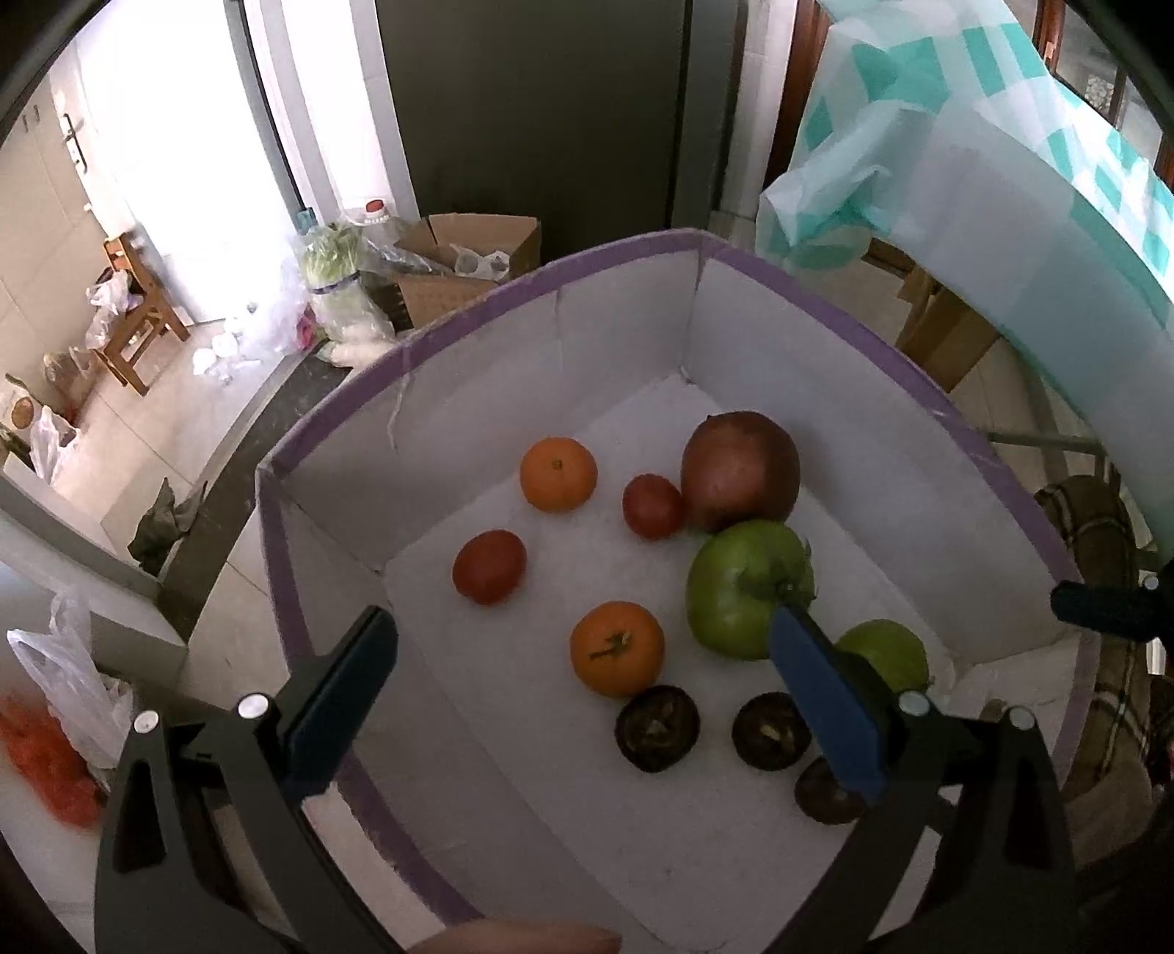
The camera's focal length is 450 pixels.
Determine the distance from the small orange fruit at (560, 472) to the big green fruit at (756, 568). Measure in meters.
Answer:
Close to 0.115 m.
Set the gripper width for the small orange fruit at (560, 472): how wide is it (meters)?
Answer:
Looks like 0.043 m.
Which object lies further away from the lens, the dark fruit at (658, 726) or the small orange fruit at (560, 472)?
Answer:
The small orange fruit lies farther out.
